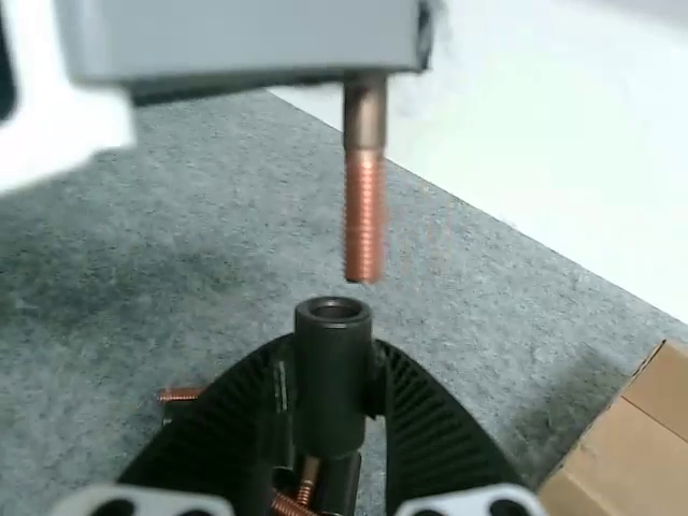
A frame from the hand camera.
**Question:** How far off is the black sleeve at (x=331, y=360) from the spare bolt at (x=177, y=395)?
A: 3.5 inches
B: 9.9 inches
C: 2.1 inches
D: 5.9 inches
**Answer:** D

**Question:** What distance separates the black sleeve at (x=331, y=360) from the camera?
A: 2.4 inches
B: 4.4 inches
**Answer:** B

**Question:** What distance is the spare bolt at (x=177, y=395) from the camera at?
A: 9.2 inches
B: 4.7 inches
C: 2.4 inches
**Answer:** A

